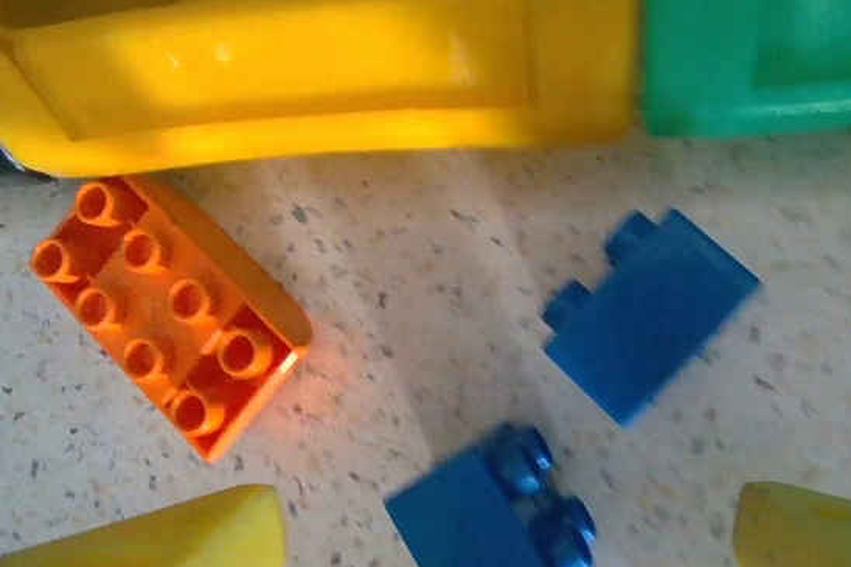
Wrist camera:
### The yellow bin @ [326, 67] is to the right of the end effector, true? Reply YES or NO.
NO

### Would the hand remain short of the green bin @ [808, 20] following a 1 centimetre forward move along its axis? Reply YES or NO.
YES

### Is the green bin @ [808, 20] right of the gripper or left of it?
Right

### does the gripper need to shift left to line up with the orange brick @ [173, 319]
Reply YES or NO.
YES

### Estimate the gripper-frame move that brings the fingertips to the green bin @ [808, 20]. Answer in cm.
Right 4.0 centimetres / up 6.9 centimetres / forward 2.2 centimetres

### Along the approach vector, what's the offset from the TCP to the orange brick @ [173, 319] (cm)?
4.3 centimetres

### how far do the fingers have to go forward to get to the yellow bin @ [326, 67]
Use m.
0.036 metres

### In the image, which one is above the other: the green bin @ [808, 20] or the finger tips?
The green bin @ [808, 20]

